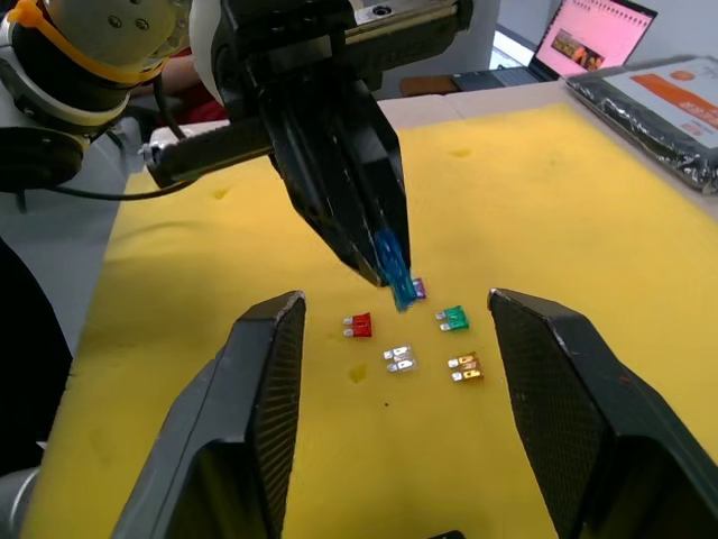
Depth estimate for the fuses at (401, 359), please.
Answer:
28.1 centimeters
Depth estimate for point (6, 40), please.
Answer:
20.8 centimeters
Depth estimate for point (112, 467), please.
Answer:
24.1 centimeters
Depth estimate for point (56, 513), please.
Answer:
22.6 centimeters
